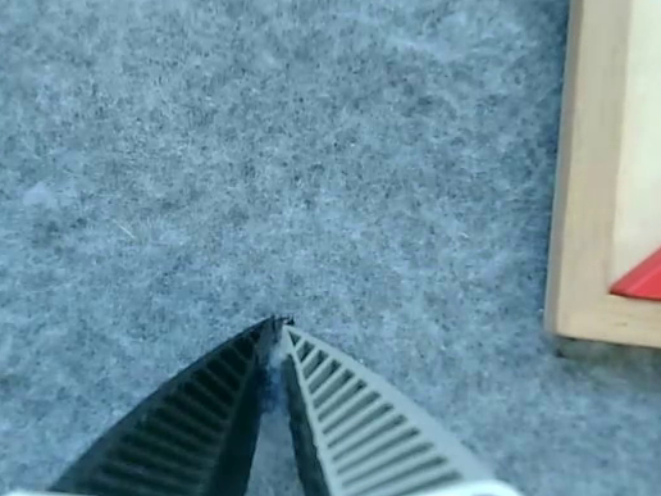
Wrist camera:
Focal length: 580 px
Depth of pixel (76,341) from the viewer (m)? ~0.132 meters
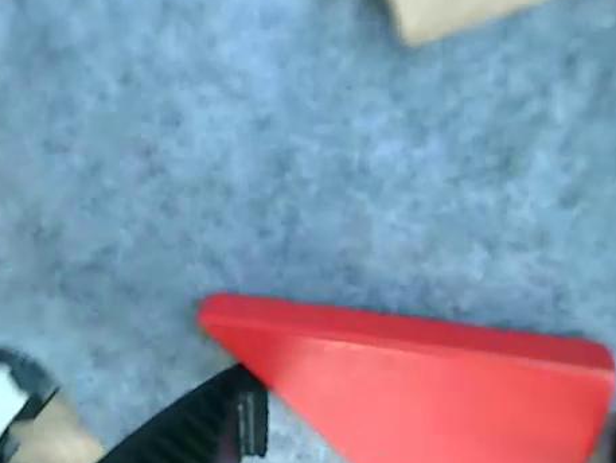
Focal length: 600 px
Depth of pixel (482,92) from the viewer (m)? ~0.083 meters
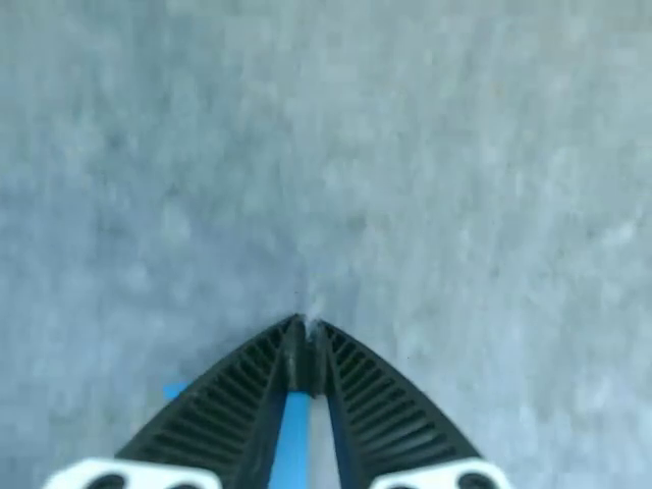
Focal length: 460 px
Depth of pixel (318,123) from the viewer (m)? ~0.125 meters
